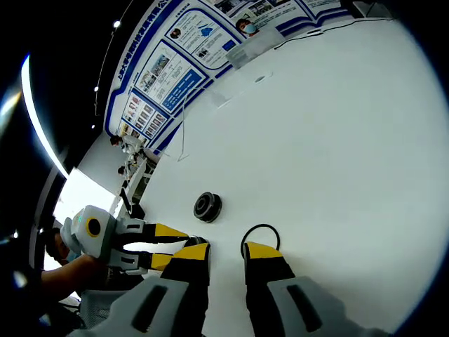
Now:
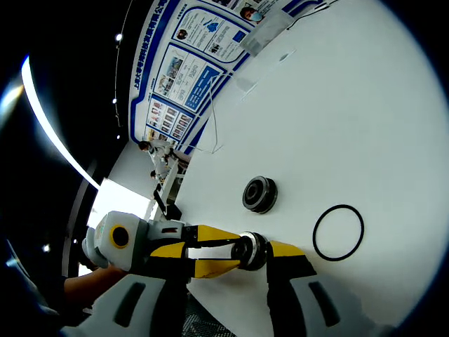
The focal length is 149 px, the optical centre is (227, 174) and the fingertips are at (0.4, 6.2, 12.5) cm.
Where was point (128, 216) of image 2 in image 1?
[101, 211]
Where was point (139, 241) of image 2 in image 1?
[108, 233]
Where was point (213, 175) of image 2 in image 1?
[175, 183]
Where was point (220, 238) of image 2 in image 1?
[172, 235]
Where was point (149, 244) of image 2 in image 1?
[116, 237]
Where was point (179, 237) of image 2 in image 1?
[141, 232]
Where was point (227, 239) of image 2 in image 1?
[178, 236]
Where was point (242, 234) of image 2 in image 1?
[190, 235]
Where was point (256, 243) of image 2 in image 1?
[202, 244]
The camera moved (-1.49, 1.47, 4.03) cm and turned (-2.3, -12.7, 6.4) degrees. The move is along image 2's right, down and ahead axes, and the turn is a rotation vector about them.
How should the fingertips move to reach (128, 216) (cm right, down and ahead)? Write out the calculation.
Same point in image 1: (101, 211)
Lens distortion: too large to triangulate
Depth by eye: about 13.1 cm
Right of the camera: about -10.8 cm
Down from the camera: about 4.6 cm
From the fingertips = (right, down, depth) - fingertips = (-10.8, 4.6, 13.1) - (0.4, 6.2, 12.5) = (-11.2, -1.6, 0.6) cm
Between the fingers? no
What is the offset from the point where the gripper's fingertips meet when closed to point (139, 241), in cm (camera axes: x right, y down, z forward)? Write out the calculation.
Same point in image 1: (108, 233)
Lens distortion: too large to triangulate
Depth by eye: about 13.2 cm
Right of the camera: about -9.8 cm
Down from the camera: about 7.5 cm
From the fingertips = (right, down, depth) - fingertips = (-9.8, 7.5, 13.2) - (0.4, 6.2, 12.5) = (-10.2, 1.3, 0.7) cm
Between the fingers? no
